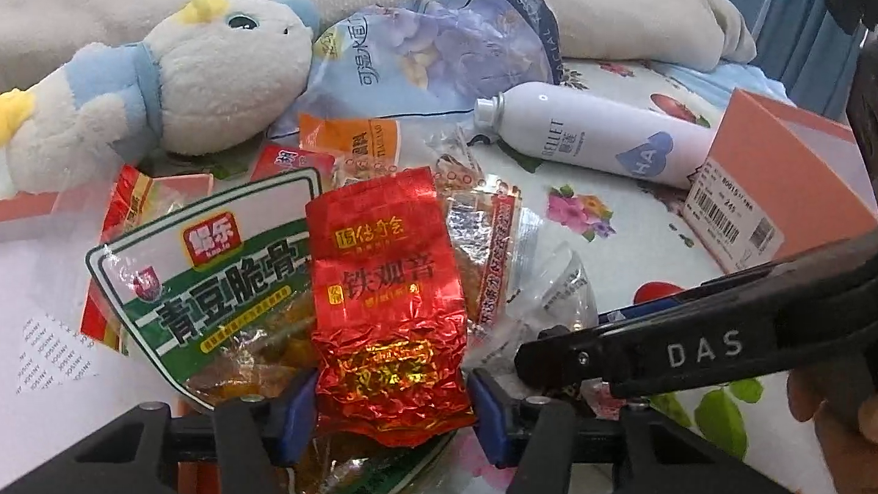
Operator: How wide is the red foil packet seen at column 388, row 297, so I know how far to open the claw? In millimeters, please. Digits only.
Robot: 51
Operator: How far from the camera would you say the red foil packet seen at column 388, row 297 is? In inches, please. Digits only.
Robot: 6.0
